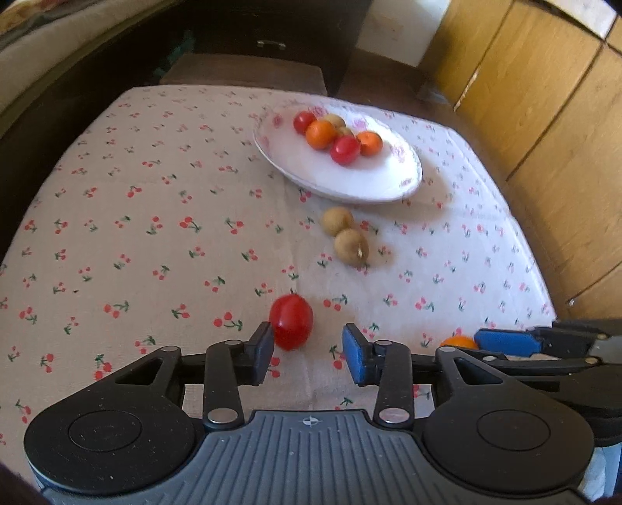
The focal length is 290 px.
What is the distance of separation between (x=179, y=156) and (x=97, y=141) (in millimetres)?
116

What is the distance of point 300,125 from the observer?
30.7cm

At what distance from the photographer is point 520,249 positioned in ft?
1.03

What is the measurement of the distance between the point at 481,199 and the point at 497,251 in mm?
94

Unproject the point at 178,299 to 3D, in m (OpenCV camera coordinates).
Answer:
(-0.092, 0.025, 0.188)

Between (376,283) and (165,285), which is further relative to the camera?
(376,283)

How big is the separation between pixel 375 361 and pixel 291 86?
1.480 feet

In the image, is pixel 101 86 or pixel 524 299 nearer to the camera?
pixel 524 299

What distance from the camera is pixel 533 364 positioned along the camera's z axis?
0.11 meters

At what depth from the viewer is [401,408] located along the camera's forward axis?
0.06 metres

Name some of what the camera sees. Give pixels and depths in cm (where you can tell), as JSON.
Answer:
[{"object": "plate", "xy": [373, 183], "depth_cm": 30.2}, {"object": "red tomato", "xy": [290, 321], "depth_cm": 17.5}, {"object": "cloth", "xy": [156, 187], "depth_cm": 23.4}, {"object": "orange fruit", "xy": [459, 343]}]

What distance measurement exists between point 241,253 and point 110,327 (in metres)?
0.12

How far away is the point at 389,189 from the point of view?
0.29 meters

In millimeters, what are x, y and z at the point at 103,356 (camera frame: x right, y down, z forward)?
(-135, 61, 148)

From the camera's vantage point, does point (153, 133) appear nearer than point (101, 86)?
Yes

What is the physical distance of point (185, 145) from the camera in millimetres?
278

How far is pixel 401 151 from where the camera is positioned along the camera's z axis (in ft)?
1.05

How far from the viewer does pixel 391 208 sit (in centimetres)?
29.3
